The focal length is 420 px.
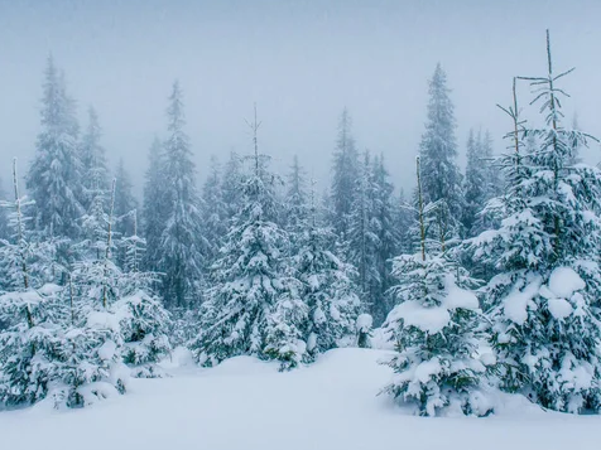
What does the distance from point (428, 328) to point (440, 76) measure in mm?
27965

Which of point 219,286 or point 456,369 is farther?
point 219,286

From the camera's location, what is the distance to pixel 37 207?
89.2 ft

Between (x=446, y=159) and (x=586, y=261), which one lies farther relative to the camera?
(x=446, y=159)

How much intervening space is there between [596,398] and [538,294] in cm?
247

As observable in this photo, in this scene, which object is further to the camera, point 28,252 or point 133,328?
point 133,328

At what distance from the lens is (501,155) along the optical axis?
9.37 meters

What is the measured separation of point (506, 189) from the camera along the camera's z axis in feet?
31.2

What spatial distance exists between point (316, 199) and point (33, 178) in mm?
19476

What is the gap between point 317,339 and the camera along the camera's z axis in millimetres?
17771

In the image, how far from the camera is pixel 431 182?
30.7 meters

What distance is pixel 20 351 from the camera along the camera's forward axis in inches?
363

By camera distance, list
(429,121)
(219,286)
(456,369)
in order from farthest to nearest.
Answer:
1. (429,121)
2. (219,286)
3. (456,369)

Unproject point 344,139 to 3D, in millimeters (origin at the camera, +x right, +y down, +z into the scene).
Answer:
(4120, -8176, 39871)

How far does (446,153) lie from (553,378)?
80.0 ft

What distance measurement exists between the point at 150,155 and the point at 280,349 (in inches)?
1313

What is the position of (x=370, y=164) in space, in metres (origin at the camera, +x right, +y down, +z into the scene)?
(6.28, -5.47, 37.89)

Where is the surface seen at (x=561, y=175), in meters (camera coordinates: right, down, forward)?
(5.64, -1.07, 9.30)

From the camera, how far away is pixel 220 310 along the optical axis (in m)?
17.6

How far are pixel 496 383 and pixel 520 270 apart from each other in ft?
8.22

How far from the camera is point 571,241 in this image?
9201 mm

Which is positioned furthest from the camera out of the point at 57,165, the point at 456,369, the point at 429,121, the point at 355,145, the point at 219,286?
the point at 355,145

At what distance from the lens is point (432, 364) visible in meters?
8.30
